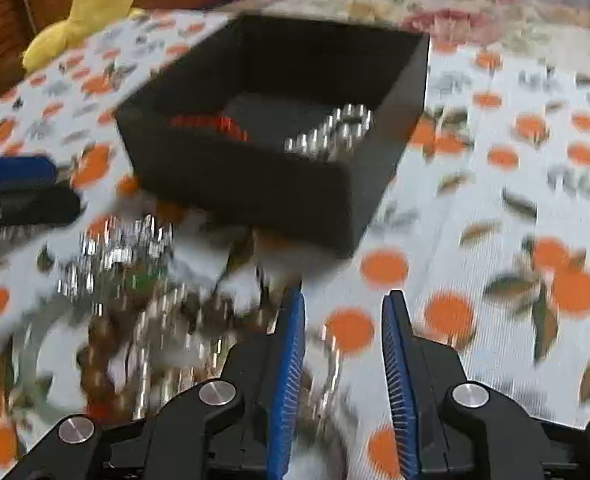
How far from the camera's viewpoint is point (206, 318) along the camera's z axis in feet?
0.576

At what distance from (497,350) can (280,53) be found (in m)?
0.223

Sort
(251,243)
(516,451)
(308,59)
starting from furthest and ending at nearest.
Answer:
(308,59), (251,243), (516,451)

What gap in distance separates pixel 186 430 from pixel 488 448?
0.048 m

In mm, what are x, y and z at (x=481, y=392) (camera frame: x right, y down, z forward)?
(32, 28, 75)

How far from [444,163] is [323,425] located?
0.156 meters

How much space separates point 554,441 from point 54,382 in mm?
191

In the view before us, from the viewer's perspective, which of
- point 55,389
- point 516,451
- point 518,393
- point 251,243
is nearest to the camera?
point 516,451

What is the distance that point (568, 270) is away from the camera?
18.6 cm

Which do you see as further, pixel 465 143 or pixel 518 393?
pixel 465 143

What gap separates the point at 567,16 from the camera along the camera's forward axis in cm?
102.0

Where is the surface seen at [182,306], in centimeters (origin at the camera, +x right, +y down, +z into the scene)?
(-4.3, 2.5, 17.1)

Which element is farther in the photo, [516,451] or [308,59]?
[308,59]

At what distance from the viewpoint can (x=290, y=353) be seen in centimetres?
9.8

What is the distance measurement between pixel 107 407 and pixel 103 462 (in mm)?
105

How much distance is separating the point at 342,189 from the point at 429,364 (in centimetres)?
9.9

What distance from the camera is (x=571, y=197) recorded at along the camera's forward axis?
215mm

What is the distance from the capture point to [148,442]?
0.247 feet

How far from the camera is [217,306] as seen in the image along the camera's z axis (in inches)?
7.10

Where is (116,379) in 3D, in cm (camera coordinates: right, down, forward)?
(-7.4, 5.8, 17.6)

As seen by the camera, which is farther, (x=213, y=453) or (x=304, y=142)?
(x=304, y=142)

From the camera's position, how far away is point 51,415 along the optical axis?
16.8 centimetres

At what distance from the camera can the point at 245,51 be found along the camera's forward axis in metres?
0.295
